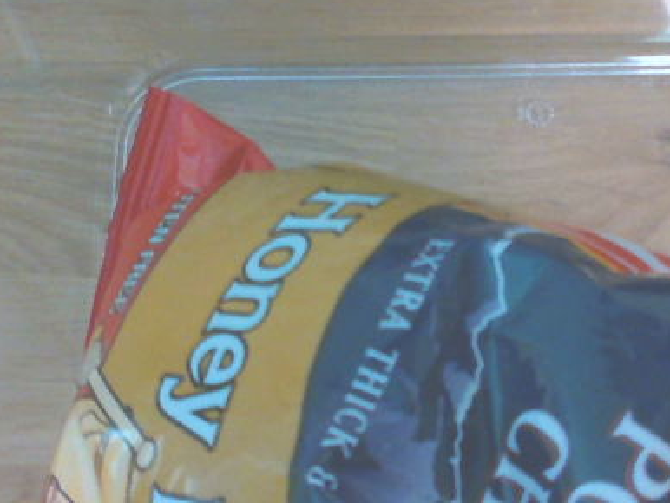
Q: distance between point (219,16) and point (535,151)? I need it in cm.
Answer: 9.8
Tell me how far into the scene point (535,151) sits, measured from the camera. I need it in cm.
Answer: 29.5
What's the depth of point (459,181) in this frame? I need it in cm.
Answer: 29.4
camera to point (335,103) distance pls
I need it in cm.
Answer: 30.0
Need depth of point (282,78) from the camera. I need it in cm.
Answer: 30.2
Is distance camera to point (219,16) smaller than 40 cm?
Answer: yes
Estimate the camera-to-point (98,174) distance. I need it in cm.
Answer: 29.7
